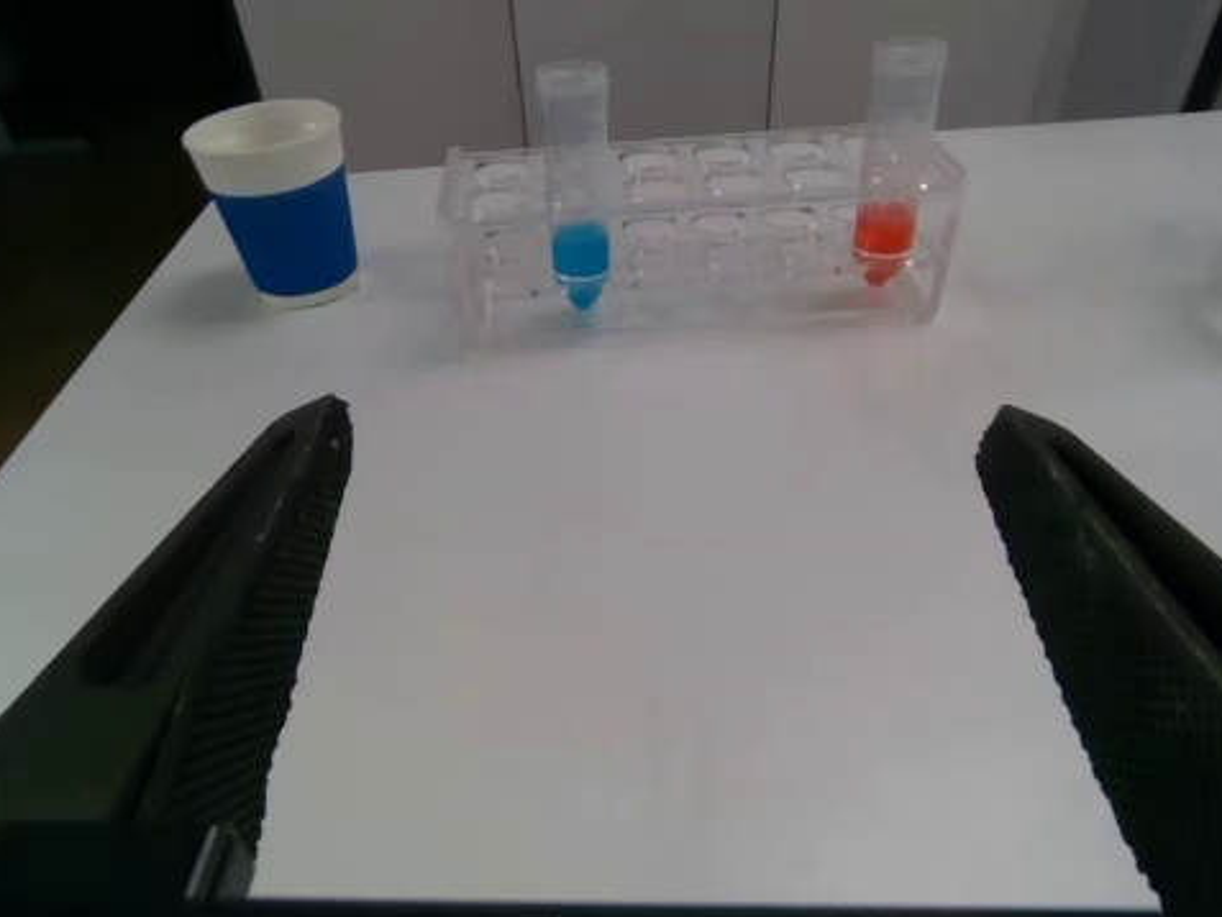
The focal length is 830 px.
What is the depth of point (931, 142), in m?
0.370
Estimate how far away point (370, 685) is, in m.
0.267
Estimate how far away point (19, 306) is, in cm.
216.4
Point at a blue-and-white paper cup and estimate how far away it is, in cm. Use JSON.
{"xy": [270, 152], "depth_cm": 39.3}
